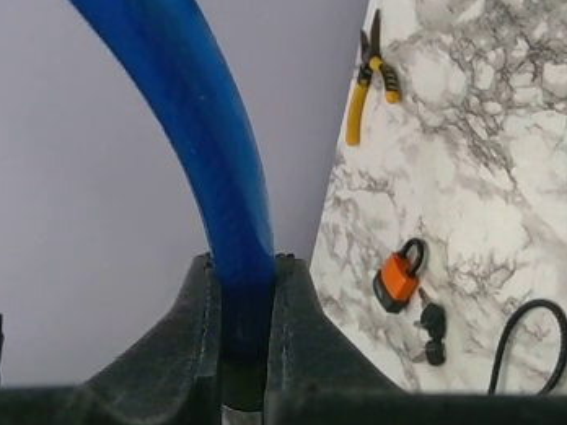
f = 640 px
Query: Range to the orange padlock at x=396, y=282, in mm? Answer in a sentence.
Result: In this image, the depth of the orange padlock at x=396, y=282 is roughly 600 mm.
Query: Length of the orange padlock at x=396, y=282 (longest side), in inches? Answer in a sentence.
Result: The length of the orange padlock at x=396, y=282 is about 2.9 in.
